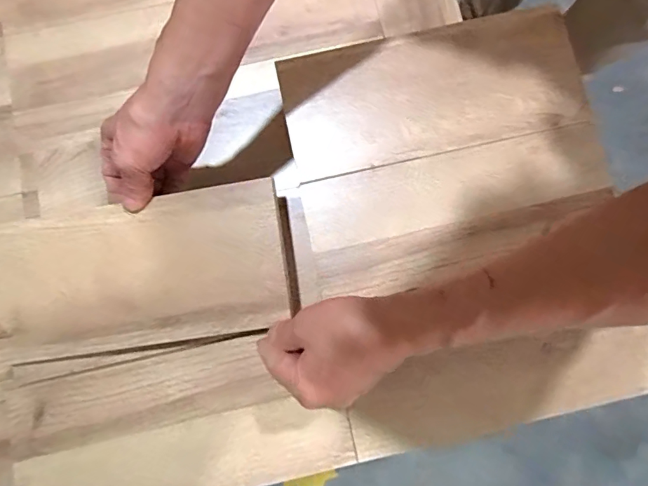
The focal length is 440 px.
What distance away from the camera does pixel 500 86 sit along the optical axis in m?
0.425

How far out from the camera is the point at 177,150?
372mm

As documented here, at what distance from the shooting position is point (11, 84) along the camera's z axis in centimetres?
72.5

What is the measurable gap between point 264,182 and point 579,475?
3.684ft

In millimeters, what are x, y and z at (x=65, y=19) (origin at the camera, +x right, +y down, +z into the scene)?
(-427, -374, 720)

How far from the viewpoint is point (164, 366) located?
0.428 meters

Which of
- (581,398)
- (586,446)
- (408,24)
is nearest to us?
(581,398)

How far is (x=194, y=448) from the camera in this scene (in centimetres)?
42.3

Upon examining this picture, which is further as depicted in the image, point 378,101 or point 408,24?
point 408,24

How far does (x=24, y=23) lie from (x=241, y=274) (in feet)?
2.188

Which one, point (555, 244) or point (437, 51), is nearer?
point (555, 244)

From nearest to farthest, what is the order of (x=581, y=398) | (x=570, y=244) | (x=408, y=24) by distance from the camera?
(x=570, y=244), (x=581, y=398), (x=408, y=24)

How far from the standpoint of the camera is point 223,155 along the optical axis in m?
0.505

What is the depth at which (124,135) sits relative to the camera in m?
0.346

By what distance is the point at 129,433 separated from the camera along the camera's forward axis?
1.403 feet

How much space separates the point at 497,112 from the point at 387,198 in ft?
0.468

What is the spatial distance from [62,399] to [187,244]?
18.6 cm

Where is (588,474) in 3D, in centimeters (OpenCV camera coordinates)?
(63.4, 54.7, 106.4)

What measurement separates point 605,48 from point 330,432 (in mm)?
607

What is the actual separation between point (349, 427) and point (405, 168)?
0.822ft

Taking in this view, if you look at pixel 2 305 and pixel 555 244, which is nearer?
pixel 555 244

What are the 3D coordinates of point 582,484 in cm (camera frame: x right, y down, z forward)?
(61.6, 56.7, 106.1)

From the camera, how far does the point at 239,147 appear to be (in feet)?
1.674
